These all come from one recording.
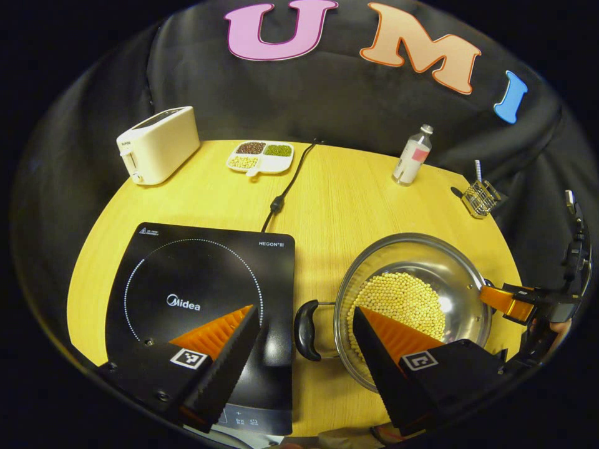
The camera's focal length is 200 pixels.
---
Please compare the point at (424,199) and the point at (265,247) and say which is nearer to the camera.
point at (265,247)
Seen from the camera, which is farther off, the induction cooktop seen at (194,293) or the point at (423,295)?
point at (423,295)
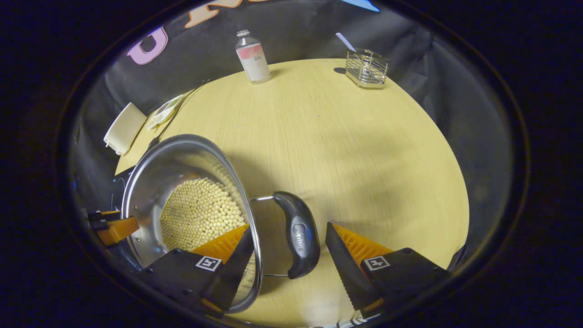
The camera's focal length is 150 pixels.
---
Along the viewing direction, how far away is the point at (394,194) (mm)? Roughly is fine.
154
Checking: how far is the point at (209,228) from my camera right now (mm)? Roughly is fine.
163
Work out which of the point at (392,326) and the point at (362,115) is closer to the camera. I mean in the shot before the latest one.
point at (392,326)
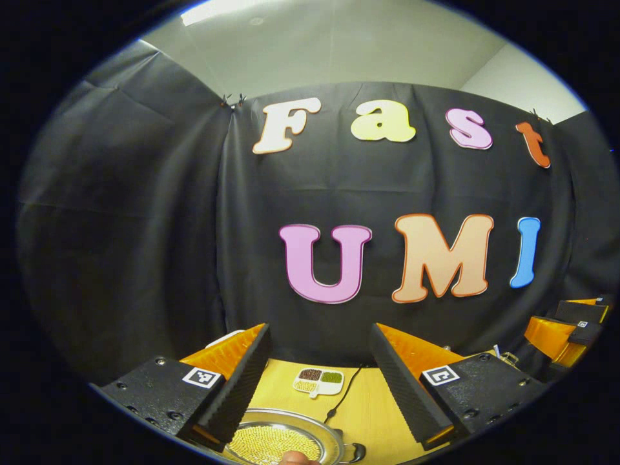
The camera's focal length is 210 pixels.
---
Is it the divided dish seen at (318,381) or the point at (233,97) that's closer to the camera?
divided dish seen at (318,381)
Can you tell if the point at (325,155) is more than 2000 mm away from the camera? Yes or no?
no
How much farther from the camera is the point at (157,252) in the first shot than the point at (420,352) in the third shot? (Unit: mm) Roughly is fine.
144
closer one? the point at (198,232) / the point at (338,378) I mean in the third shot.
point at (338,378)
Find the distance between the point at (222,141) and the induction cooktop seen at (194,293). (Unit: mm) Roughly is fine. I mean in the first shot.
538
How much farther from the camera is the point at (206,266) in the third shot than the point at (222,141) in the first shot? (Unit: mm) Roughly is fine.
175
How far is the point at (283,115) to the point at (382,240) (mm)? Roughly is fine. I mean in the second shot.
266
